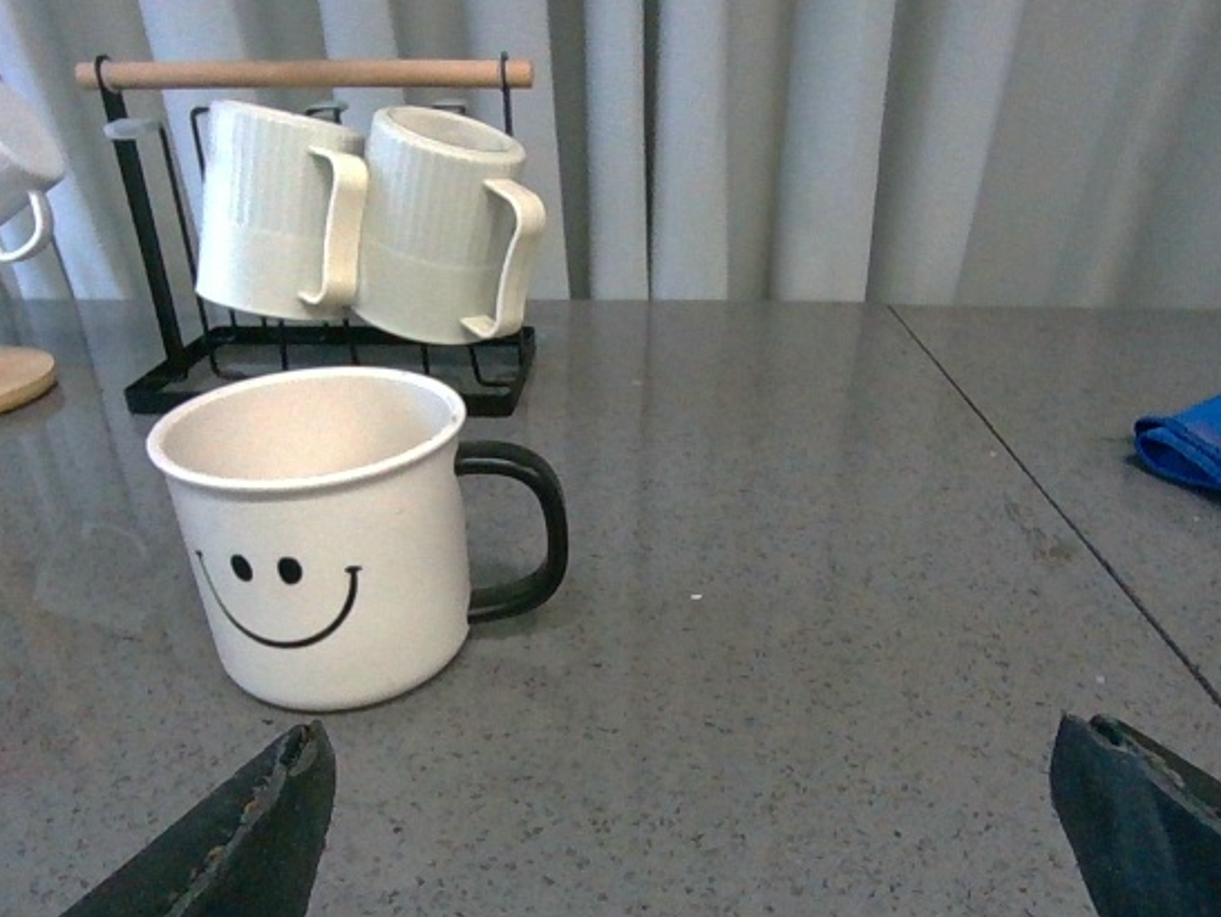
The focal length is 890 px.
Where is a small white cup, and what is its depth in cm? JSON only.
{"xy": [282, 206], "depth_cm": 43.7}
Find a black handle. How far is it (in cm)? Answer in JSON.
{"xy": [481, 457], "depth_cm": 28.2}
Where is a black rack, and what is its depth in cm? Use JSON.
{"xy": [486, 372], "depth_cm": 56.8}
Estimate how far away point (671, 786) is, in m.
0.259
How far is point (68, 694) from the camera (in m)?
0.294
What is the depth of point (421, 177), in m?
0.414
